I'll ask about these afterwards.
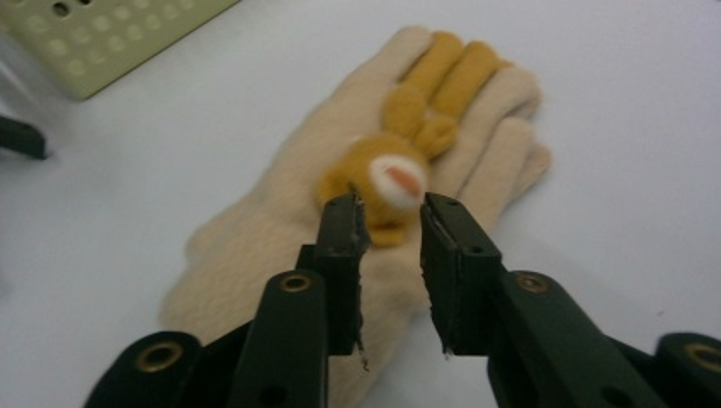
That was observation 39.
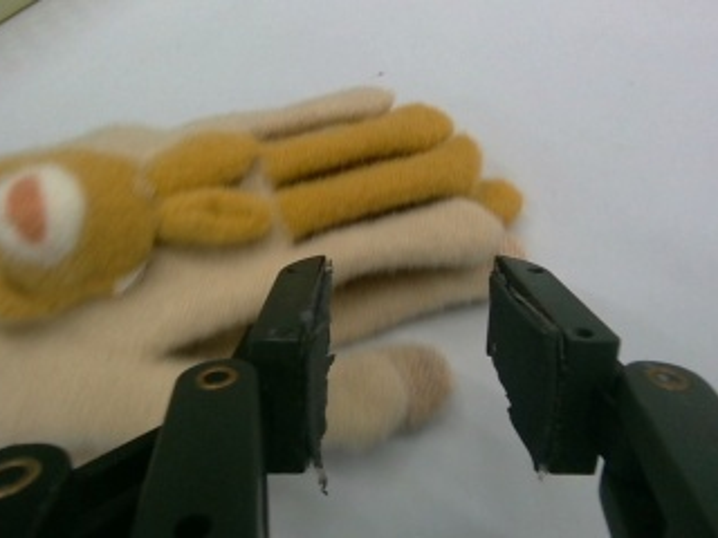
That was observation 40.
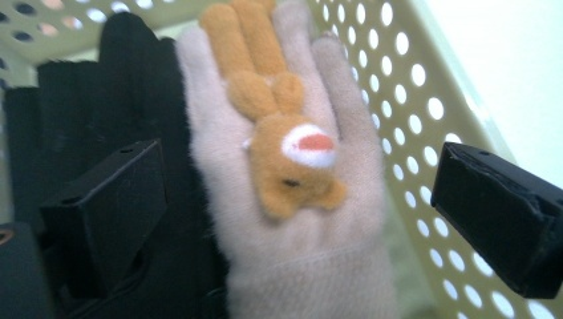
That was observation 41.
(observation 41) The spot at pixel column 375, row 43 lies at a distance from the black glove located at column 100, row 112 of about 14 cm.
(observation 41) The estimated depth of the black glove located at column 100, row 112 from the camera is 15 cm.
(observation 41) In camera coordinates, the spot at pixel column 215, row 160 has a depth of 13 cm.
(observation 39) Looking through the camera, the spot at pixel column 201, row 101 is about 25 cm away.
